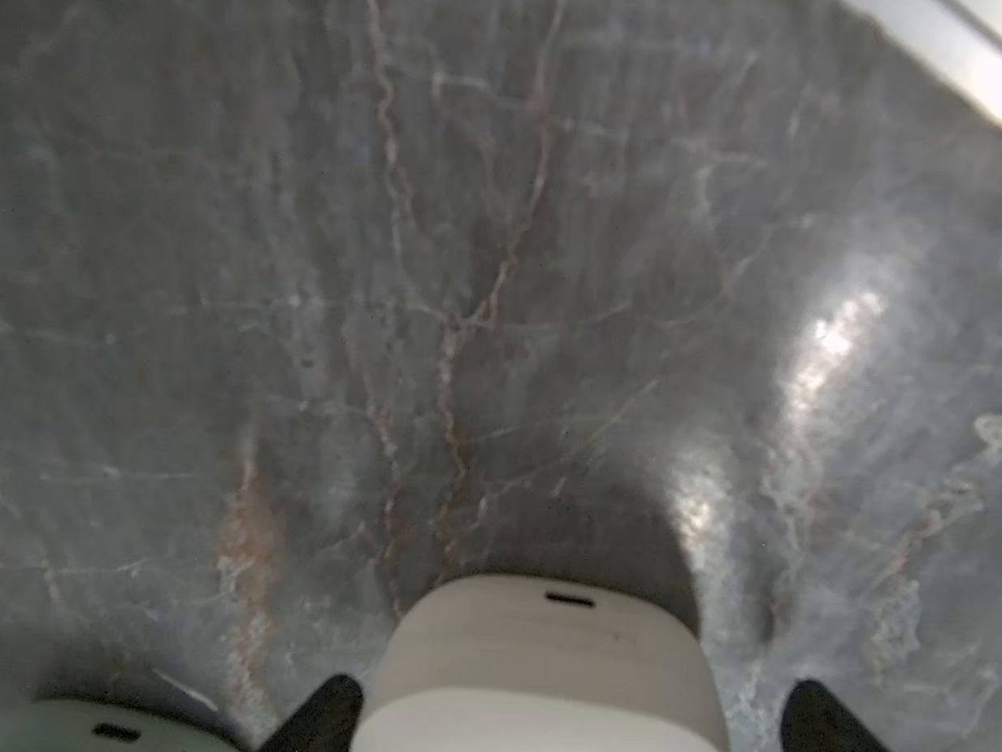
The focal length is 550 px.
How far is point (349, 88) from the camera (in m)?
0.064
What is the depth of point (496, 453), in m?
0.086
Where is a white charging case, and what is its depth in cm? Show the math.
Position in the image: (542, 741)
Endpoints: (371, 692), (728, 749)
Span in pixels = √((728 - 371)² + (749 - 692)²) = 362 px
Physical span ≈ 5.3 cm
Depth = focal length × physical span / span in pixels = 550 × 5.3 / 362 = 8.1 cm
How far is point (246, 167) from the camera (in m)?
0.069
